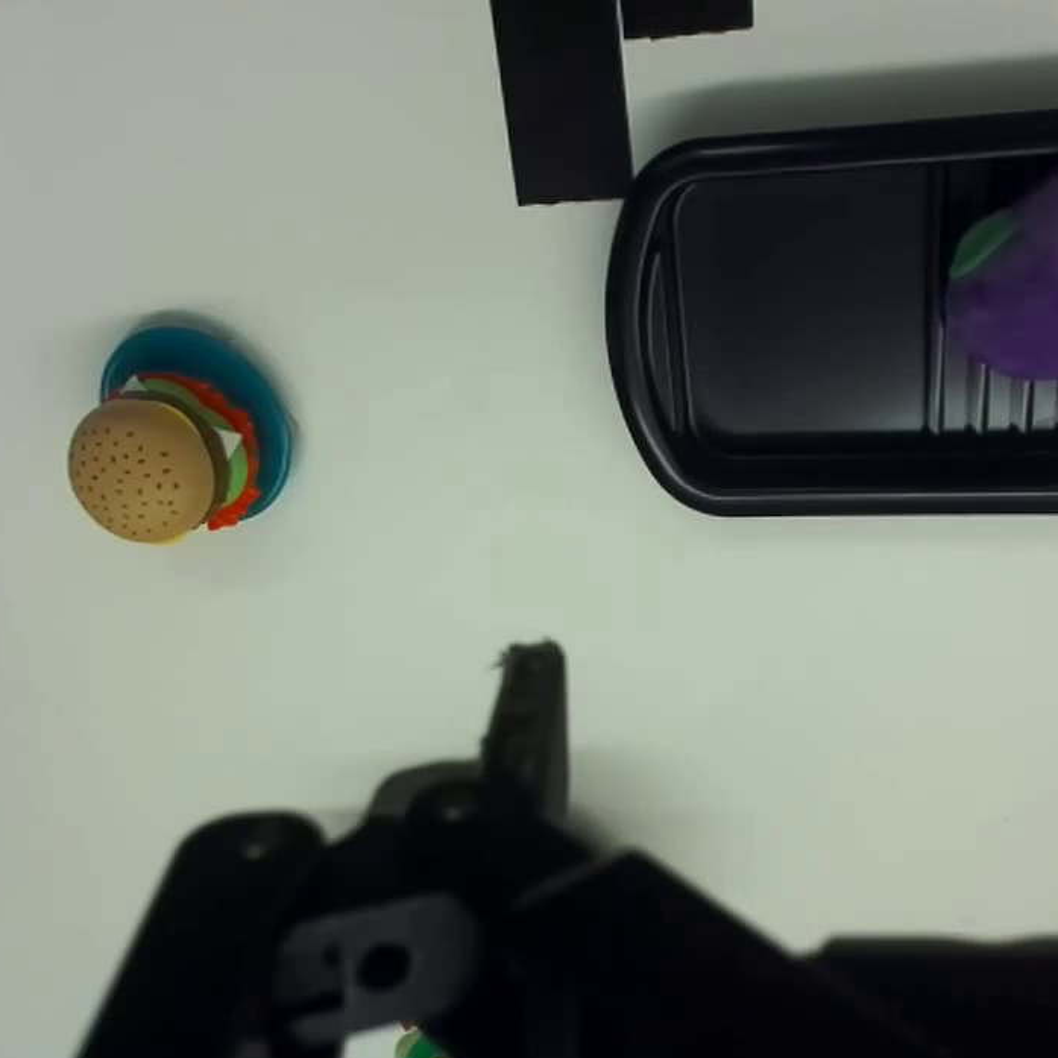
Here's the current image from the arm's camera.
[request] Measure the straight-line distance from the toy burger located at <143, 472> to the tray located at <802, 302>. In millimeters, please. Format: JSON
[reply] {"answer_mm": 297}
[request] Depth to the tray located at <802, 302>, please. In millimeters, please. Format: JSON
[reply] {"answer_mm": 463}
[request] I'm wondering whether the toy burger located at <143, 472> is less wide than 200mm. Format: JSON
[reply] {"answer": true}
